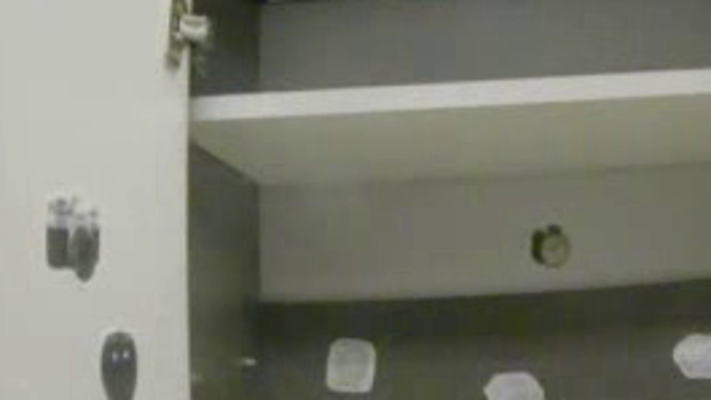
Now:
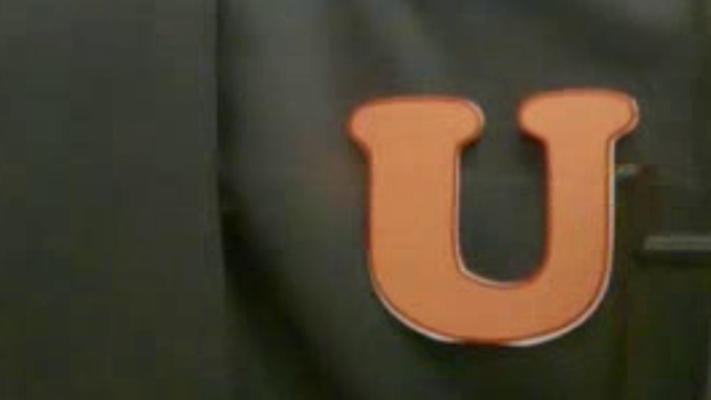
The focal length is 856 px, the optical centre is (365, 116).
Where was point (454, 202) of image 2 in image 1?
hidden
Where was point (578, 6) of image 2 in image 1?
hidden
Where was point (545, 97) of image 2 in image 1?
hidden
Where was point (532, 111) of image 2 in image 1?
hidden
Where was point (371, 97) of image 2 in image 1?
out of view
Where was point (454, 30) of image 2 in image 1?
hidden
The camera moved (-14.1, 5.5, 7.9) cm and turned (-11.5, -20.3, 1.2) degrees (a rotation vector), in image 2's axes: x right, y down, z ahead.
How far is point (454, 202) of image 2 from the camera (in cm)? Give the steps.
In image 1: hidden, so can't triangulate
Depth by eye ≈ 94.2 cm
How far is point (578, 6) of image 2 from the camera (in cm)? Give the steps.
In image 1: hidden, so can't triangulate
Depth by eye ≈ 89.4 cm
